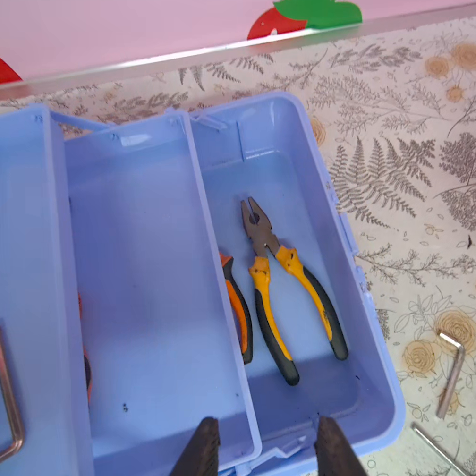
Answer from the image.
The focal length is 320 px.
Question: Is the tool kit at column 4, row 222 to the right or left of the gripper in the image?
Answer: Left.

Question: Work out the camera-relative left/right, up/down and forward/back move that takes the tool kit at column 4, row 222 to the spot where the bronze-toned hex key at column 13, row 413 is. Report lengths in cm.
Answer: Right 3.3 cm, then down 10.1 cm, then back 3.3 cm.

